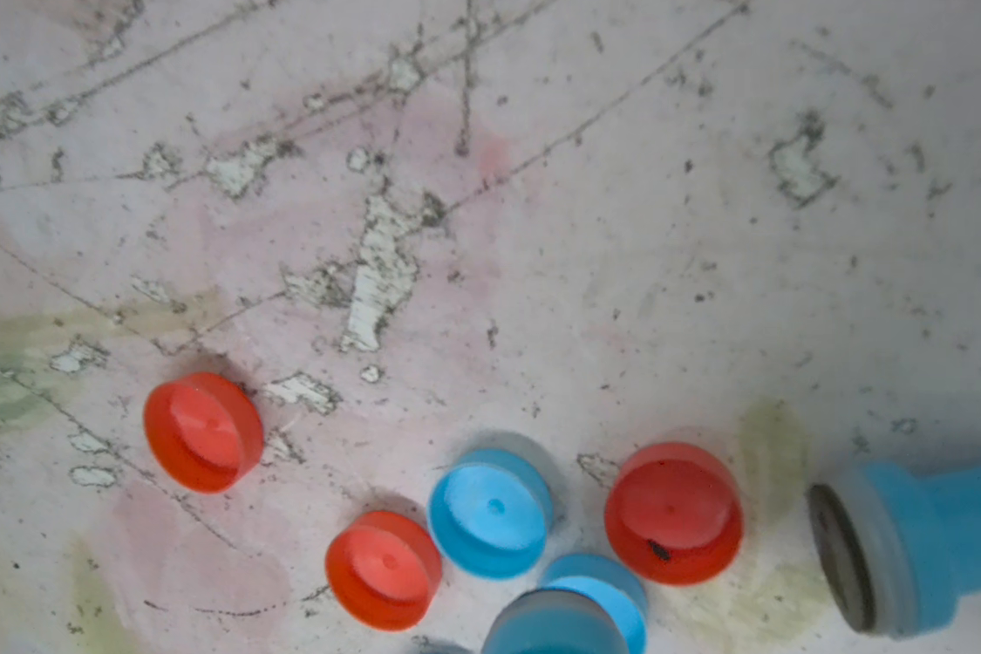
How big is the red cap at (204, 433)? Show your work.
True size ~ 2.7 cm
Edge pixels: (185, 376), (224, 489)
Apparent size = sqrt((224 - 185)**2 + (489 - 376)**2) = 120 px
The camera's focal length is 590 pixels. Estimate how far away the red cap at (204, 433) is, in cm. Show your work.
Depth = focal length * true size / apparent size = 590 * 2.7 / 120 = 13.3 cm
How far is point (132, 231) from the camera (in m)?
0.130
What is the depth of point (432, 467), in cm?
13.1
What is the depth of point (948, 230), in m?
0.094
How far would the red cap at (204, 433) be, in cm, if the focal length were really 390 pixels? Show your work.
Depth = focal length * true size / apparent size = 390 * 2.7 / 120 = 8.8 cm
